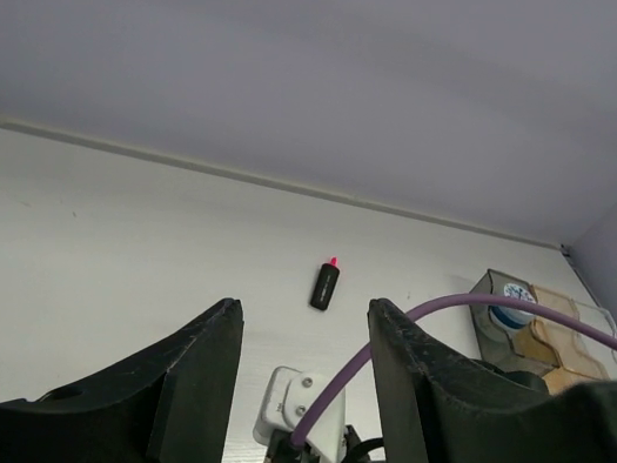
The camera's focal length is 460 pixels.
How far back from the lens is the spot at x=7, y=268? About 0.478 meters.
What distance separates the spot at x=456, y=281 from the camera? Roughly 0.753 meters.
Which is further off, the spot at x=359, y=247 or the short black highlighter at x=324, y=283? The spot at x=359, y=247 is farther.
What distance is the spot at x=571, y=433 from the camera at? 0.034 meters or so.
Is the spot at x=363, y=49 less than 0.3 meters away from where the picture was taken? no
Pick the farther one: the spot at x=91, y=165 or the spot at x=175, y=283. It would be the spot at x=91, y=165.
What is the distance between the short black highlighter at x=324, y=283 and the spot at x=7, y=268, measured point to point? Roughly 0.361 meters in a straight line.
